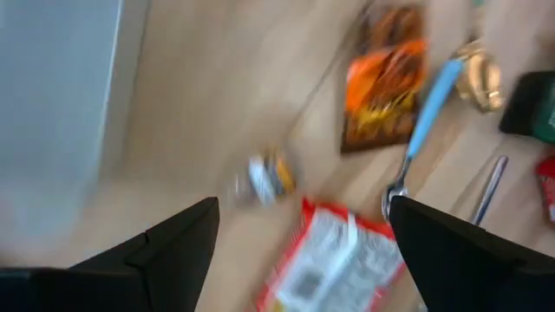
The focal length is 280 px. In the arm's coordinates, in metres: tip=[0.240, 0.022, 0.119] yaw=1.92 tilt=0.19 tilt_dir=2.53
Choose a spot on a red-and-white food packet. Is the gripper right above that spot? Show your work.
Red-and-white food packet: at (338, 267)
Going straight down, the gripper lands at: (267, 143)
Error right in the picture ≈ 0.057 m
Error up in the picture ≈ -0.106 m
Picture right, in the arm's axes = (cos(yaw), sin(yaw)) = (cos(1.92), sin(1.92)) = (-0.342, 0.940)
Picture up, in the arm's axes = (-sin(yaw), cos(yaw)) = (-0.940, -0.342)
Move = error right × picture right + error up × picture up = 0.057 × (-0.342, 0.940) + (-0.106) × (-0.940, -0.342) = (0.080, 0.090) m
New position = tip + move = (0.240, 0.022) + (0.080, 0.090) = (0.320, 0.112) m
Length of the move = √(0.080² + 0.090²) = 0.120 m
Lined up (within 0.02 m)? 0.120 ≥ 0.02, so no
